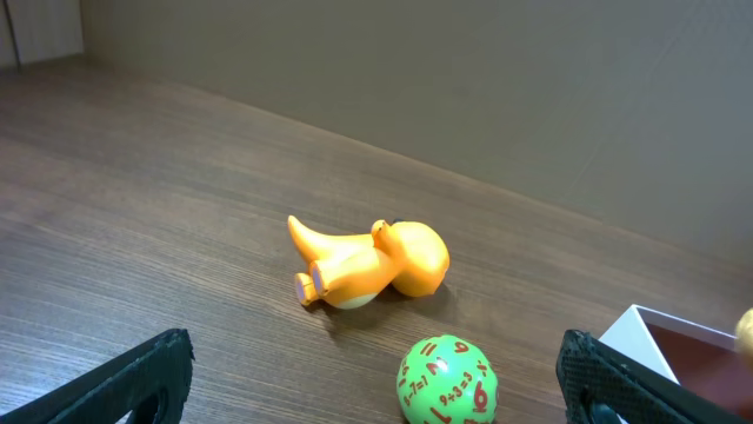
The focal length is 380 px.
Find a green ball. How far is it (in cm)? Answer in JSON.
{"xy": [445, 375], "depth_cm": 22.8}
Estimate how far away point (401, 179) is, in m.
0.563
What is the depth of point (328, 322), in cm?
31.1
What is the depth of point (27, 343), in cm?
23.3
